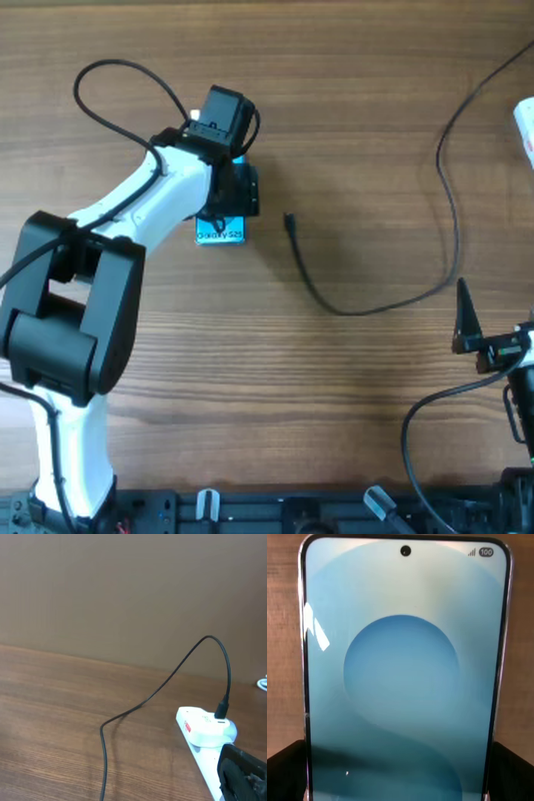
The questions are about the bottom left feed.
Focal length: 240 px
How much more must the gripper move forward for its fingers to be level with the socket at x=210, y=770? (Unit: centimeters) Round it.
Something like 15cm.
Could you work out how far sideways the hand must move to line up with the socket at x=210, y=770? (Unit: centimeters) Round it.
Something like 14cm right.
